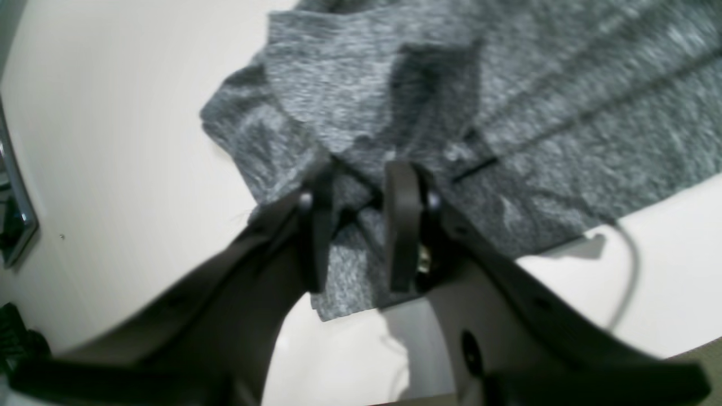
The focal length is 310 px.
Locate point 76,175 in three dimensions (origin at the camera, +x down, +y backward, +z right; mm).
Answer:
(-35, -343, -329)

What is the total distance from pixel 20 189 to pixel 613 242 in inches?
26.00

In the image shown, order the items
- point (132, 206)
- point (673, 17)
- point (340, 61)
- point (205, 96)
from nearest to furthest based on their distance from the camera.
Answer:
point (673, 17)
point (340, 61)
point (205, 96)
point (132, 206)

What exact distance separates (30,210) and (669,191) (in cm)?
66.9

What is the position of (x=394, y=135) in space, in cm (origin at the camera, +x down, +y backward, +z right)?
(-3.6, -15.6, 1.4)

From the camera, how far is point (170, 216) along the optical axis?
277 millimetres

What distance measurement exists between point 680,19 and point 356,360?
24.0cm

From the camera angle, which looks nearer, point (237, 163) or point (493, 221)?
point (493, 221)

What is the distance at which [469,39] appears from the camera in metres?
0.134

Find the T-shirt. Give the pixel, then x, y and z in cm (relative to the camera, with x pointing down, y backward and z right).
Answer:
(395, 84), at (-5.8, -14.5, 1.4)

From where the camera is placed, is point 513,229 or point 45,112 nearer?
point 513,229

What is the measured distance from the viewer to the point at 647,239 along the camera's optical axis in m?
0.123

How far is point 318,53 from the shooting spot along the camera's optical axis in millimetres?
160

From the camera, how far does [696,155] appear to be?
0.111m

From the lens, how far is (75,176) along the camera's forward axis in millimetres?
345

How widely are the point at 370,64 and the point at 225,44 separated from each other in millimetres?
115

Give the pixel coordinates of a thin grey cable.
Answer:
[632,271]

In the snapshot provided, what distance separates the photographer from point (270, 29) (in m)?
0.163

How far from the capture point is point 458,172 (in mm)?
151
